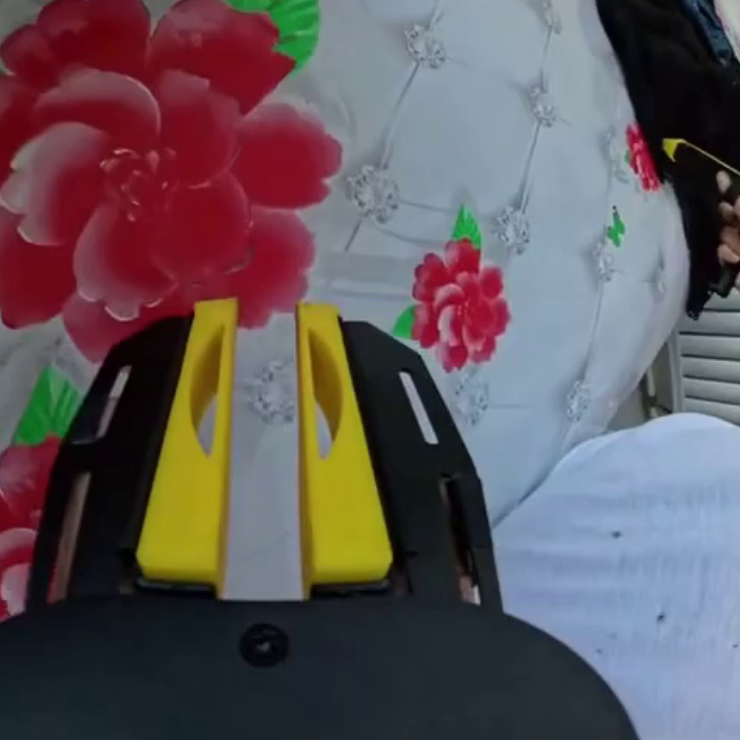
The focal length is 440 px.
> Can you tell how far pixel (10, 39) is from the camera? Measure in inches.
5.2 inches
> How far away does pixel (247, 73) sit from the point where this was shot? Measure in inches.
7.9 inches
> Note to self: check how much farther pixel (170, 296) is from the camera than pixel (62, 638). Measure in inches.
6.0 inches
> How distant is pixel (440, 299) from pixel (22, 549)? Measure in inches.
11.3 inches
> What's the camera depth reading for pixel (440, 299)? Measure in inches.
10.4 inches
